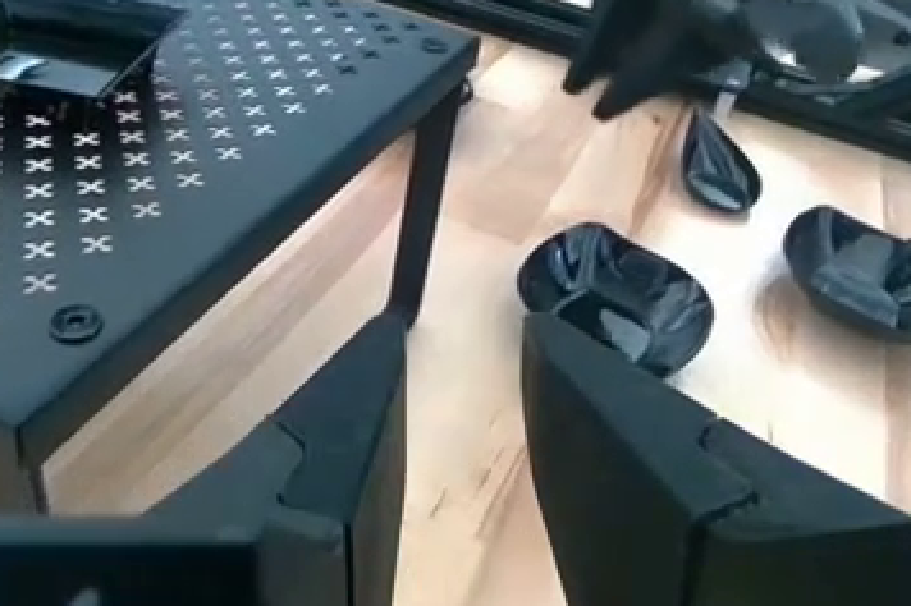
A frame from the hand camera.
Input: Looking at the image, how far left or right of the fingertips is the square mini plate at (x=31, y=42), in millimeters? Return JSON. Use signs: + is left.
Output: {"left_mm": 117}
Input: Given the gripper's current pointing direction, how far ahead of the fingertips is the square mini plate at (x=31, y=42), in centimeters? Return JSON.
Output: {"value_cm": 14.9}
